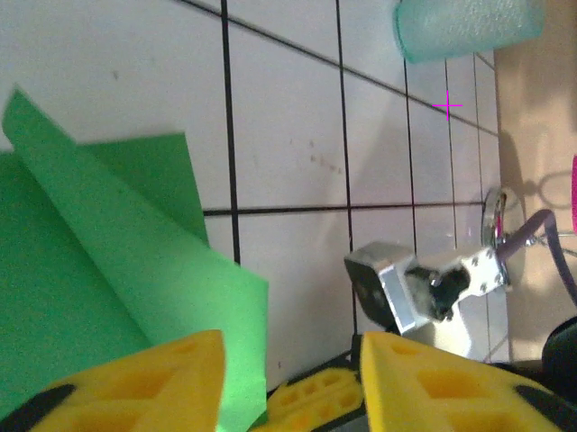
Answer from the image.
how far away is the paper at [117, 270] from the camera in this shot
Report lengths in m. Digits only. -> 0.135
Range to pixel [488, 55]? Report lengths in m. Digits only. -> 0.509
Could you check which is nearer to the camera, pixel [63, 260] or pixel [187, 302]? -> pixel [63, 260]
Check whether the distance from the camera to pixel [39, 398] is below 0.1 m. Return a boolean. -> true
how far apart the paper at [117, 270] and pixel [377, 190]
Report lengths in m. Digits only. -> 0.203
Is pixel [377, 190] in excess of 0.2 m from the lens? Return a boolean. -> true
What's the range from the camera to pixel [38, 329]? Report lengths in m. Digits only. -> 0.121
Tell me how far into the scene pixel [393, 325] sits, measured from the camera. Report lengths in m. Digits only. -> 0.174
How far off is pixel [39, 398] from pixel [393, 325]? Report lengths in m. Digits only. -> 0.150
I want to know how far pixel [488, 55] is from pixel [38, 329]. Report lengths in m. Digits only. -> 0.605
